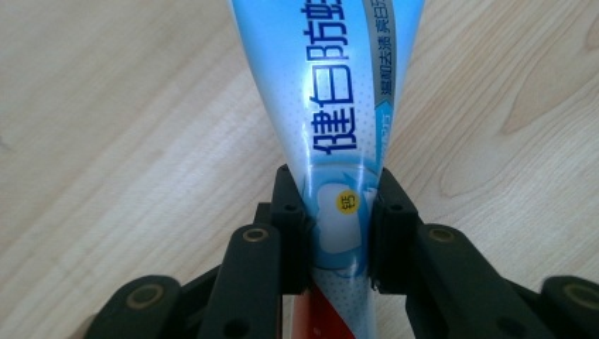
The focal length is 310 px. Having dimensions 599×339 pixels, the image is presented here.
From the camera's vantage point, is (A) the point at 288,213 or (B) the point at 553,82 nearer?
(A) the point at 288,213

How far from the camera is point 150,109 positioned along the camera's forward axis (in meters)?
0.150

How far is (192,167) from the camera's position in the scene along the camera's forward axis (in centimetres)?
15.2

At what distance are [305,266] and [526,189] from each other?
0.130 m

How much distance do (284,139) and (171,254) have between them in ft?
0.346

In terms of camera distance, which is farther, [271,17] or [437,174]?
[437,174]

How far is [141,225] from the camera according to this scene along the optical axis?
0.503 feet

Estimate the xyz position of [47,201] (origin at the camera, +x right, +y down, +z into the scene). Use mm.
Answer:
(-127, 16, 153)

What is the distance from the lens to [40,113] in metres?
0.151

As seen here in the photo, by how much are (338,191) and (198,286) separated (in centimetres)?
4.1

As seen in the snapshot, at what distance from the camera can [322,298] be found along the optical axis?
0.282 feet

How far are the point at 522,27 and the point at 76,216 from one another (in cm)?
23.8

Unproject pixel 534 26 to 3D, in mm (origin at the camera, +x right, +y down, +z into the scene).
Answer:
(113, -69, 147)

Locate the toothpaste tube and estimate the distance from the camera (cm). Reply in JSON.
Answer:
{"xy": [332, 106], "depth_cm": 8.1}

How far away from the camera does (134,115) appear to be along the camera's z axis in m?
0.151

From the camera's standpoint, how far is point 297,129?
8.2 cm

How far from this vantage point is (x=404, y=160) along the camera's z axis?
0.151 meters
